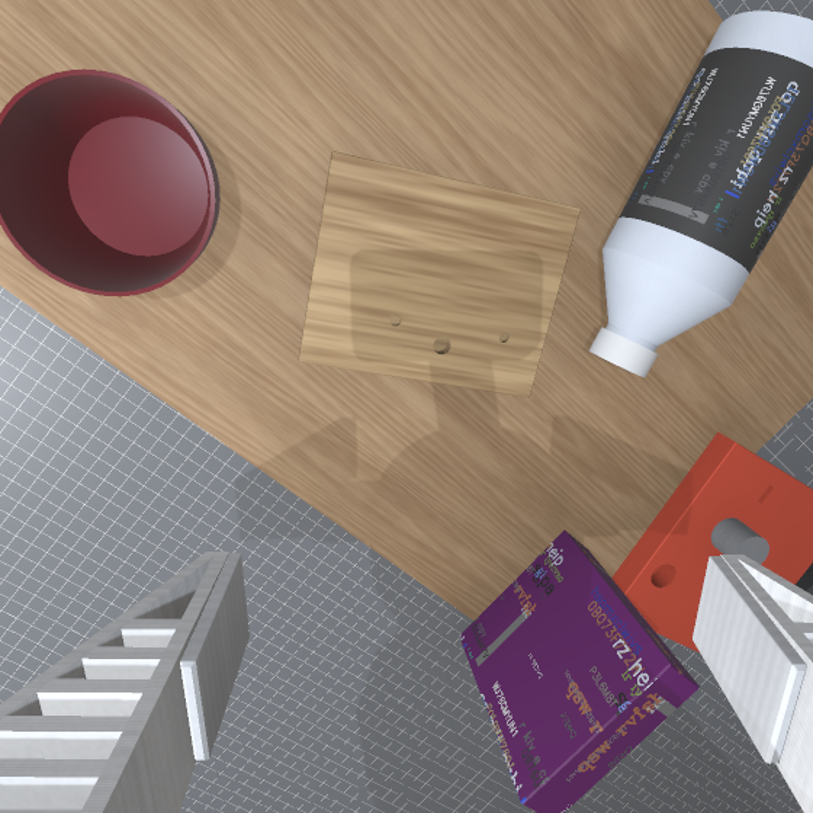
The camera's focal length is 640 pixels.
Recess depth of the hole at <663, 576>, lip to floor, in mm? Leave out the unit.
14

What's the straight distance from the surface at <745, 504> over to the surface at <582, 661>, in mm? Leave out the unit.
148

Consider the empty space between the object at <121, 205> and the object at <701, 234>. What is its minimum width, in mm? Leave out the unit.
175

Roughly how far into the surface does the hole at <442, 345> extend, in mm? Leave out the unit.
8

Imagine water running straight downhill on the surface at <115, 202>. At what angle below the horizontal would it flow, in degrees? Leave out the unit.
0

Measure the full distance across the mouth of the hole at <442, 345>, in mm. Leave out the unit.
9

